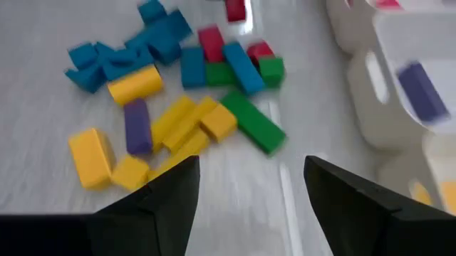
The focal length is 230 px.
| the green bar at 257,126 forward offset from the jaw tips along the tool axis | 15.3 cm. |
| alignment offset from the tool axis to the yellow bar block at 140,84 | Left 11.5 cm and up 0.8 cm. |
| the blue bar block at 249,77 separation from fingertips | 18.4 cm. |
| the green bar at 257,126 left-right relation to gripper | Right. |
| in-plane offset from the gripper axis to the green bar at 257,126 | Right 2.3 cm and down 3.7 cm. |
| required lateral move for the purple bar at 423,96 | Right. |
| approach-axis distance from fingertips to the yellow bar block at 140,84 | 17.8 cm. |
